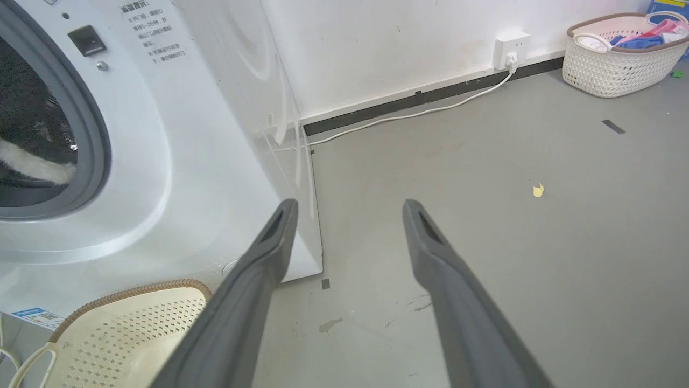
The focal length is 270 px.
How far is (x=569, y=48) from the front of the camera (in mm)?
809

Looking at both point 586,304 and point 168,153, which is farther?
point 586,304

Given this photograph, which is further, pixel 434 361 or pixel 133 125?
pixel 434 361

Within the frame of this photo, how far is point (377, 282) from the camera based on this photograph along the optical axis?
564 millimetres

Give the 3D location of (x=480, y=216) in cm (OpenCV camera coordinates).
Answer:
(31.3, 0.8, 61.3)

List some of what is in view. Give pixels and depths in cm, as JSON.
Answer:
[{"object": "wall", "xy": [403, 43], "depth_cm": 75.0}]

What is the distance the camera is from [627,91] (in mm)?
756

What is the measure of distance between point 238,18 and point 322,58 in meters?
0.365

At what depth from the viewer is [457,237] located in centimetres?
59.0

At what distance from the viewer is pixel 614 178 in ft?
1.987

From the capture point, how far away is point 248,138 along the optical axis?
13.19 inches

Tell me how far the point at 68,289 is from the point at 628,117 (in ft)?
4.573

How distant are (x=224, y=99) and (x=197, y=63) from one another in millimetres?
41

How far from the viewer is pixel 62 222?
0.389m

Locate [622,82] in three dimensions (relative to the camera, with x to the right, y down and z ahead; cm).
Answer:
(80.6, -37.8, 73.1)

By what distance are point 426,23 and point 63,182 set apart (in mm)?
869

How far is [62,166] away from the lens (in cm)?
37.9

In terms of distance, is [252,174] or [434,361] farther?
[434,361]
